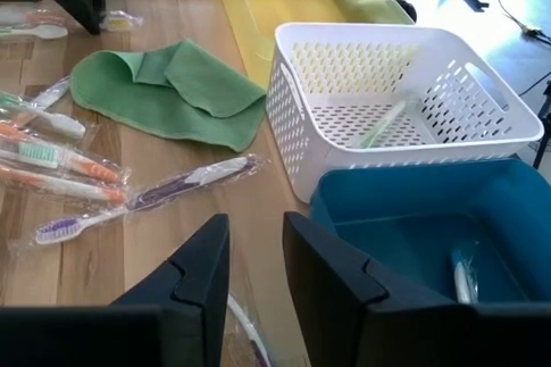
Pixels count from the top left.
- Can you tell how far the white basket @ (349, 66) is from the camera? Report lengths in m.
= 0.367
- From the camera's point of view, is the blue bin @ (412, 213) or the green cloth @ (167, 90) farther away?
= green cloth
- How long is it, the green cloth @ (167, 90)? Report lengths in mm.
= 173
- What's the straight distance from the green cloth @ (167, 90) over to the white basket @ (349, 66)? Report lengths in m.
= 0.182
